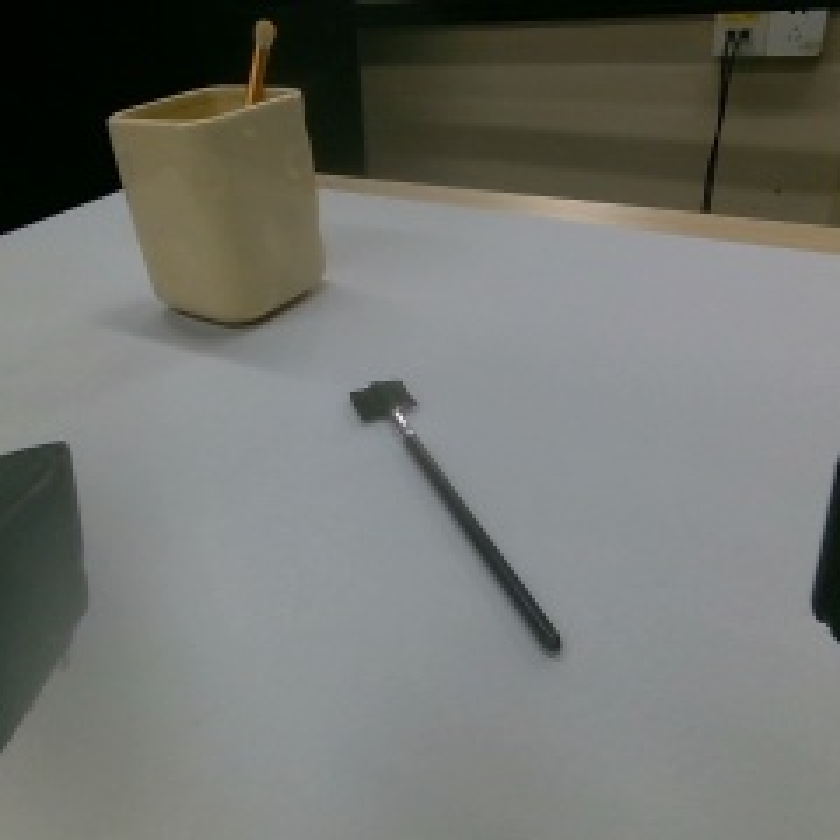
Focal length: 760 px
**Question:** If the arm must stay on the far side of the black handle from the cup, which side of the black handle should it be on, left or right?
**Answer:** right

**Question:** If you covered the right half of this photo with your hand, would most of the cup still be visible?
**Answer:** yes

